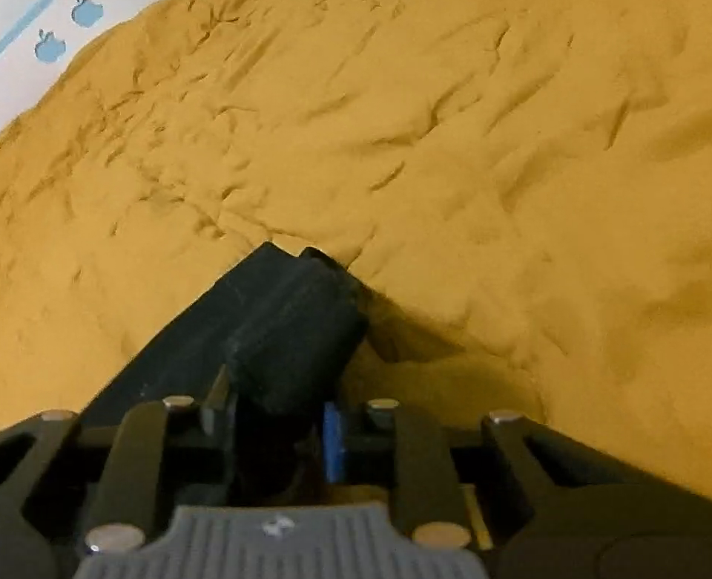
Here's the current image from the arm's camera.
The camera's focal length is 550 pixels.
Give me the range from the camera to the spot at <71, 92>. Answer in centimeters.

122.4 cm.

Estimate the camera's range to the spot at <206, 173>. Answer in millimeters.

502 mm.

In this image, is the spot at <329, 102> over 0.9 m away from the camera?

Nope.

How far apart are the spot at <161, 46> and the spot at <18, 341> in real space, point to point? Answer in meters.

0.871 m.

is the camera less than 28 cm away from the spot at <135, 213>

Nope.

